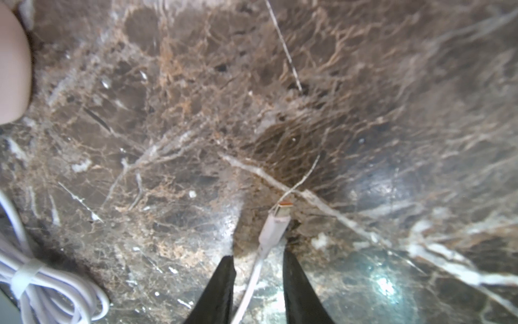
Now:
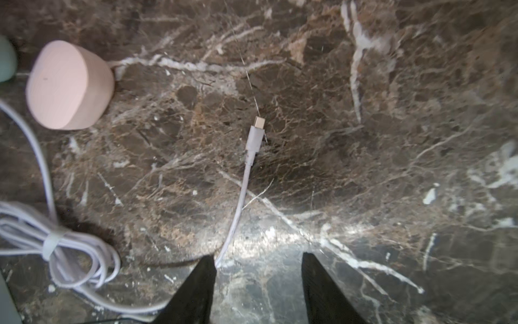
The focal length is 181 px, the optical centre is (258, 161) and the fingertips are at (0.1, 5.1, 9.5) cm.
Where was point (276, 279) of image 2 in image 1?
[333, 302]
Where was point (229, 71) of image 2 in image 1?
out of view
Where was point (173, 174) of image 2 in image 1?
[155, 171]
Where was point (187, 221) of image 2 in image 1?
[191, 234]
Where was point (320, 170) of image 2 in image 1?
[413, 127]
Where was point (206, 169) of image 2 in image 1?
[202, 156]
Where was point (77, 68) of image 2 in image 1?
out of view
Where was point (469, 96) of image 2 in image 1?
out of view
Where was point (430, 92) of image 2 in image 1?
out of view
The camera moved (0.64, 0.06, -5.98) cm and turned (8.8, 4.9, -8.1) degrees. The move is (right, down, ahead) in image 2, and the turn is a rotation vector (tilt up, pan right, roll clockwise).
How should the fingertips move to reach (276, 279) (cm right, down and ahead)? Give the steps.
Same point in image 1: (333, 302)
Lens distortion: small
Without the rotation = (333, 302) rotated by (-8.8, -4.9, 8.1) degrees = (300, 358)
Shift in y = 358 - 279 = 79 px
Pixels from centre = 358 - 161 = 197 px
Depth = (focal length * move down - pixels from centre * move ahead) / shift = (181 * 0.06 - 197 * (-5.98)) / 79 = (10.86 - (-1178.06)) / 79 = 1188.92 / 79 = 15.0 cm
Right of the camera ~ 1.5 cm
Down from the camera ~ 9.1 cm
Offset = (right, down, depth) - fingertips = (1.5, 9.1, 15.0) - (0.1, 5.1, 9.5) = (1.4, 4.0, 5.5) cm
Is that point where the fingertips would close? no
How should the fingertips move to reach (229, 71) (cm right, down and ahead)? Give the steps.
Same point in image 1: out of view, so can't triangulate
Estimated depth ~ 13.1 cm
Right of the camera ~ -2.1 cm
Down from the camera ~ -6.0 cm
Offset = (right, down, depth) - fingertips = (-2.1, -6.0, 13.1) - (0.1, 5.1, 9.5) = (-2.2, -11.1, 3.6) cm
Is that point where the fingertips would close? no
